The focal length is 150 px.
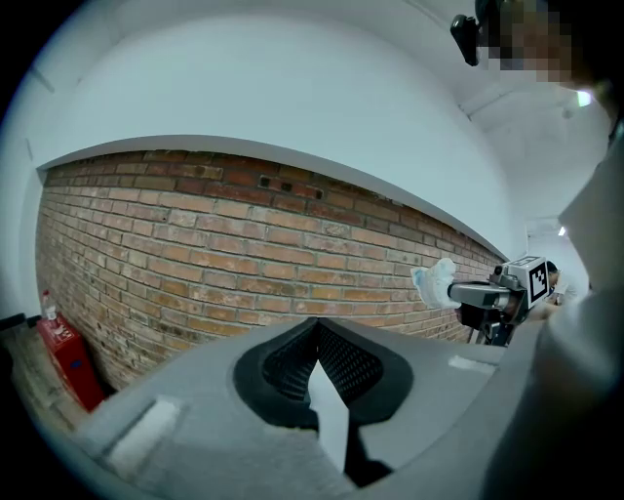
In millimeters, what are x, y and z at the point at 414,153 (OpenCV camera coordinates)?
(406, -378, 463)

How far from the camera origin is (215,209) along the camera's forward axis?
1.397ft

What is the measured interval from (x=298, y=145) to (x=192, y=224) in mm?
417

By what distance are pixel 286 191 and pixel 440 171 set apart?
2.287ft

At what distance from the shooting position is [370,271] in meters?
0.564

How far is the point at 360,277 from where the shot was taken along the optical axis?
55.2 centimetres

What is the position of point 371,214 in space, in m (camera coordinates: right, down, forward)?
(0.236, -0.136, 0.566)

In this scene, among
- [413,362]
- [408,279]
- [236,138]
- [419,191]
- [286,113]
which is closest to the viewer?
[413,362]

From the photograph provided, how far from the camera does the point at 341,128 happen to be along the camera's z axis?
38.2 centimetres

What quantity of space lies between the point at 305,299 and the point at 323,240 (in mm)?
215

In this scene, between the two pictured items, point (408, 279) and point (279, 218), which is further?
point (408, 279)

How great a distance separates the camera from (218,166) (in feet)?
1.387

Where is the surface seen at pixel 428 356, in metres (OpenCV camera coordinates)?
(0.049, 0.046, 0.044)

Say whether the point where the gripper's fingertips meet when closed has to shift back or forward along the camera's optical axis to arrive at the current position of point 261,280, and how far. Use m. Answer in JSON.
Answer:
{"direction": "forward", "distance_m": 0.353}

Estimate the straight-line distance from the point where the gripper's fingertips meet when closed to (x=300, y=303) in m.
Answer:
0.412

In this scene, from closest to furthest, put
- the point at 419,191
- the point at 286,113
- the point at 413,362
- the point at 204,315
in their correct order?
1. the point at 413,362
2. the point at 286,113
3. the point at 204,315
4. the point at 419,191

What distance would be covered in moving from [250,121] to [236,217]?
0.292 m

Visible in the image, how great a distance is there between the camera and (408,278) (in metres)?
0.616

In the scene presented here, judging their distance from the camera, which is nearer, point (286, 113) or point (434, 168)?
point (286, 113)

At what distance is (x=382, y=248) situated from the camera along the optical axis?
57.8 centimetres

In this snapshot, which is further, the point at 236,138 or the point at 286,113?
the point at 286,113

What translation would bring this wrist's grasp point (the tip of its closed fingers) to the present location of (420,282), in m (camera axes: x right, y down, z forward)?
(0.196, 0.013, 0.131)

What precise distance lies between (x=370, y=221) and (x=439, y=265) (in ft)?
1.275

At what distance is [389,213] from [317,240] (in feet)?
1.144

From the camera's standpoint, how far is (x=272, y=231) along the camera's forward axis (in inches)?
18.60

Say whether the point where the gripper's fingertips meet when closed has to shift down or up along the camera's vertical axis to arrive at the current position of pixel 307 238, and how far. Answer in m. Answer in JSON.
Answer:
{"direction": "up", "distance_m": 0.084}

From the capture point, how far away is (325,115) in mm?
369
